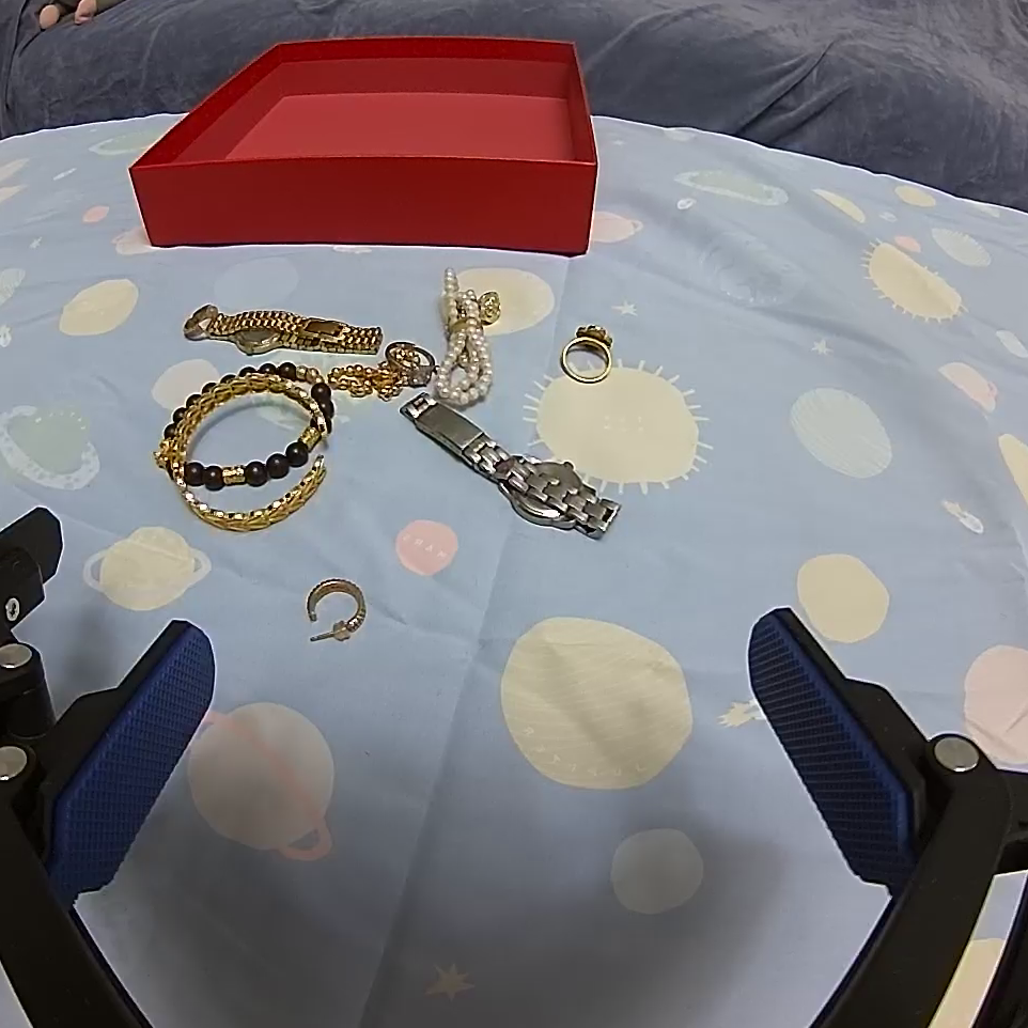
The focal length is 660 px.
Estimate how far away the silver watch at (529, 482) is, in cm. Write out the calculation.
Actual span ≈ 7.5 cm
Edge pixels: (418, 429), (611, 522)
Apparent span = √((611 − 418)² + (522 − 429)²) = 214 px
Depth = focal length × actual span / apparent span = 660 × 7.5 / 214 = 23.1 cm
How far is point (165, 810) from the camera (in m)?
0.141
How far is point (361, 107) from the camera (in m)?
0.457
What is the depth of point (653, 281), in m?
0.303
